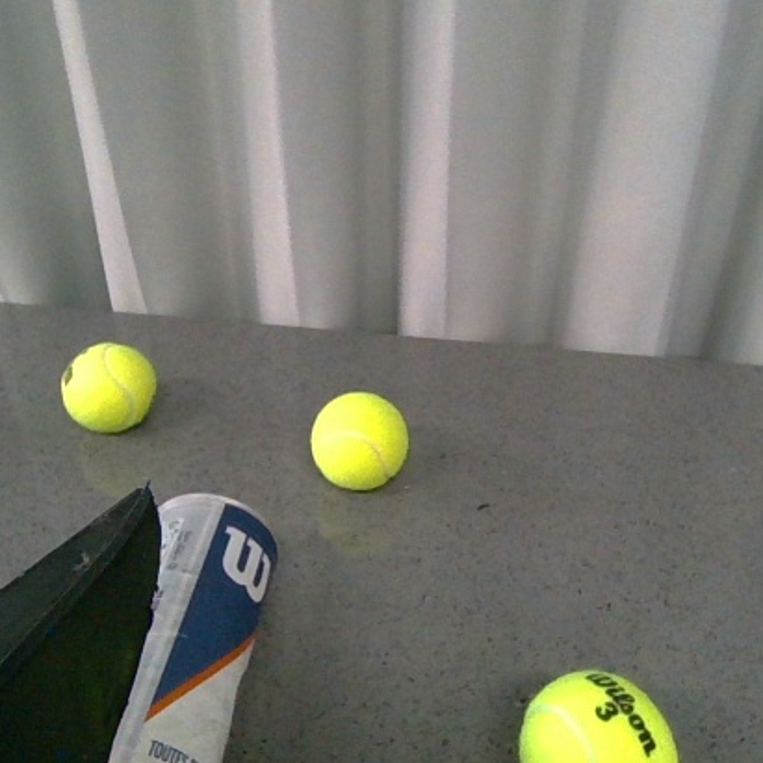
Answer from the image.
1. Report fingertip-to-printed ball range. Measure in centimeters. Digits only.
26.1
